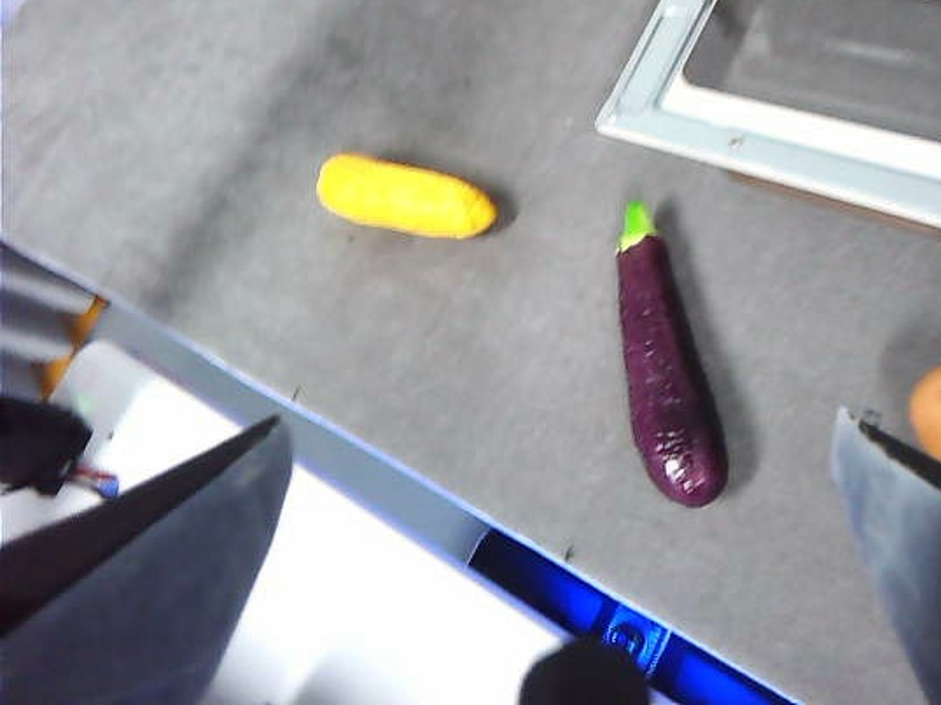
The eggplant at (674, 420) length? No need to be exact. 6in
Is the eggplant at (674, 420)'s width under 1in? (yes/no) no
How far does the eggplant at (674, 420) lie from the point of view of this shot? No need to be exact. 15in
